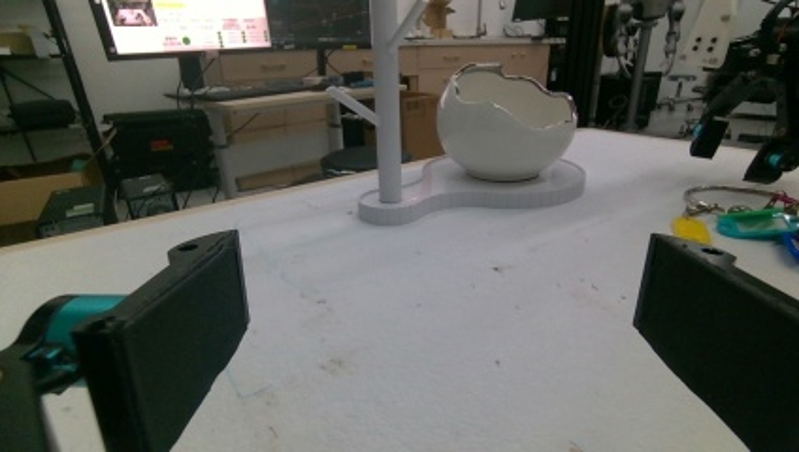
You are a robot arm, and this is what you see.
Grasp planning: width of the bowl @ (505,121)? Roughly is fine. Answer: Roughly 5in.
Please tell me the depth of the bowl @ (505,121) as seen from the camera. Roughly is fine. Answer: Roughly 14in from the viewpoint.
